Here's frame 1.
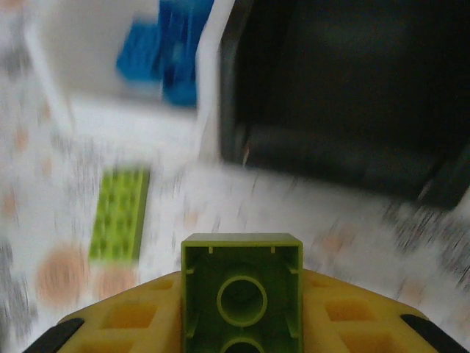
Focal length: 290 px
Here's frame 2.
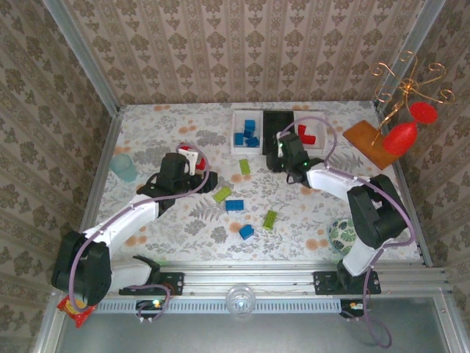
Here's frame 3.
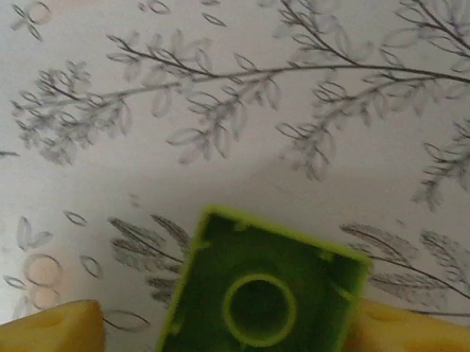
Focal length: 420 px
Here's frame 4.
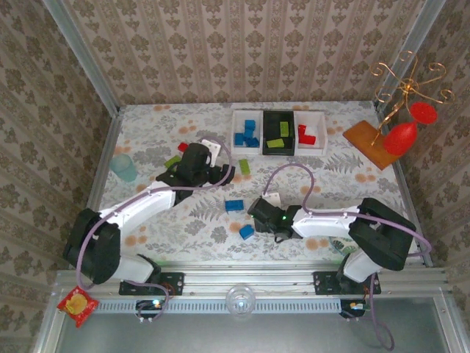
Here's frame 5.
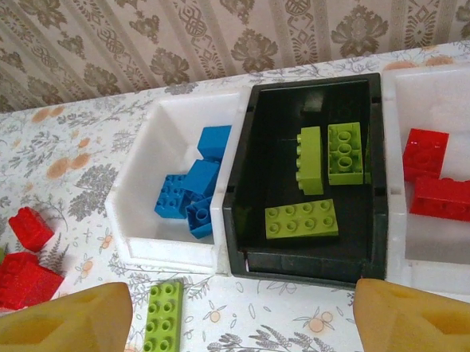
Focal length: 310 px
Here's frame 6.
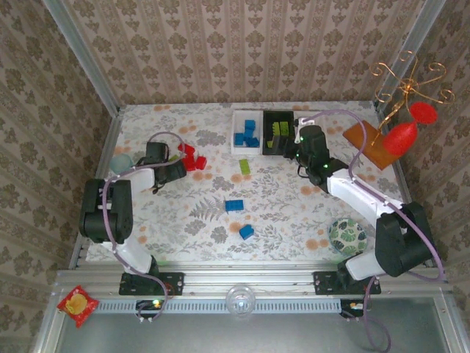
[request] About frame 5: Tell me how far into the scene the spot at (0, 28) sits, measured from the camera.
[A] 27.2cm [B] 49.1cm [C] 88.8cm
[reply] [B] 49.1cm
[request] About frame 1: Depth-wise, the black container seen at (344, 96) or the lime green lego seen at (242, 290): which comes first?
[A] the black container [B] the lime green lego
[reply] [B] the lime green lego
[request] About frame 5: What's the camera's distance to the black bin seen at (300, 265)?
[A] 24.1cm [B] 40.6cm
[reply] [A] 24.1cm
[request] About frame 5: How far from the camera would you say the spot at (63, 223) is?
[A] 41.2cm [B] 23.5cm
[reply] [A] 41.2cm
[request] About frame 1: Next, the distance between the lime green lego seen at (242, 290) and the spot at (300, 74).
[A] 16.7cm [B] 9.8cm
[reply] [A] 16.7cm
